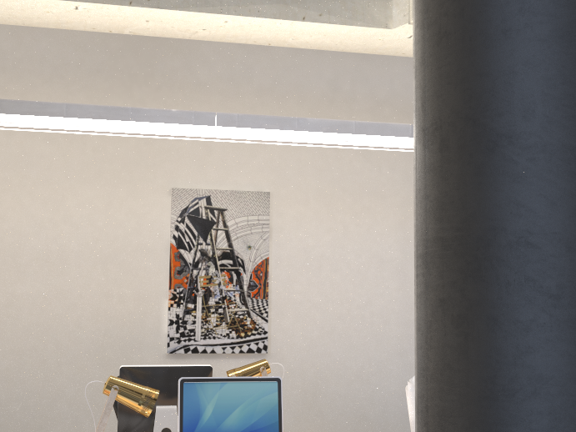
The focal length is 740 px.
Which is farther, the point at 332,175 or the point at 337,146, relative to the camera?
the point at 332,175

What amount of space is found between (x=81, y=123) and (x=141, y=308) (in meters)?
1.92

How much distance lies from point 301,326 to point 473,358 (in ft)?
14.6

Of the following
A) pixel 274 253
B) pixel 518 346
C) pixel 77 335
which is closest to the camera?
pixel 518 346

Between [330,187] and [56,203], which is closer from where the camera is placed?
[56,203]

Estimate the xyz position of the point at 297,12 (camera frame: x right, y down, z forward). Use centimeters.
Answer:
(5, -113, 411)

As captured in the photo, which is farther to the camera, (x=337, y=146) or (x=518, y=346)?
(x=337, y=146)

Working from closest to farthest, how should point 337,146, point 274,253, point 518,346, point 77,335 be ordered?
1. point 518,346
2. point 337,146
3. point 77,335
4. point 274,253

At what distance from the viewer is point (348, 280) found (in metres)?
5.62

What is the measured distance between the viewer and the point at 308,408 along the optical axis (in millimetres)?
5463

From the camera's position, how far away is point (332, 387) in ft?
18.1

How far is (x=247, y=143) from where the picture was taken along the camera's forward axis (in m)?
5.54

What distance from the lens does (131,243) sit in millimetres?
5276

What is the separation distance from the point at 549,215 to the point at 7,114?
10.4 feet

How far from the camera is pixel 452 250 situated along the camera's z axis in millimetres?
1144

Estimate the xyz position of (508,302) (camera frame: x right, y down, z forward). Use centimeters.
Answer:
(31, 12, 106)

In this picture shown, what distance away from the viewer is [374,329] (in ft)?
18.5

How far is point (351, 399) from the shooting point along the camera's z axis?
18.2 feet

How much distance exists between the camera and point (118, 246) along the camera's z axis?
17.2 feet

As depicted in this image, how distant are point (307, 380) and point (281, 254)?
0.95m

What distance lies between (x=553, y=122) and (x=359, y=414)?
4.78 meters

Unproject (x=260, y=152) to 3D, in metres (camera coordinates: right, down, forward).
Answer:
(-0.21, -0.48, 5.56)

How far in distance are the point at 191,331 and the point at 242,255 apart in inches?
25.8
